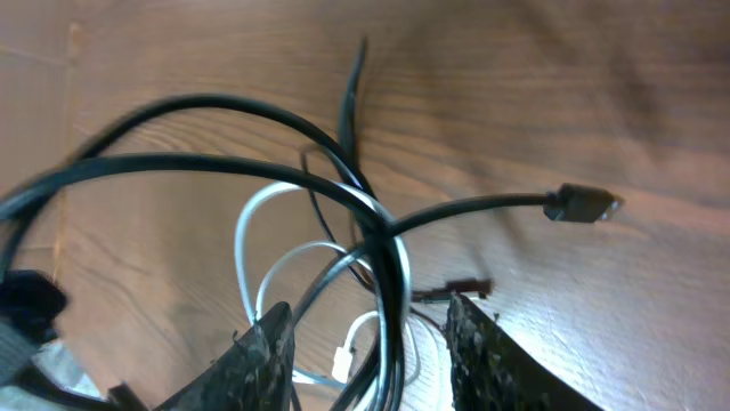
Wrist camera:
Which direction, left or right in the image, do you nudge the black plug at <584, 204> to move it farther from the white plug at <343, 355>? right
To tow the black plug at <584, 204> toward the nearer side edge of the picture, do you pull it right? yes
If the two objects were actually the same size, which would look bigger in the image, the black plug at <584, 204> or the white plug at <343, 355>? the black plug
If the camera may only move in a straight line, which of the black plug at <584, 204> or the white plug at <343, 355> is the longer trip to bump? the white plug
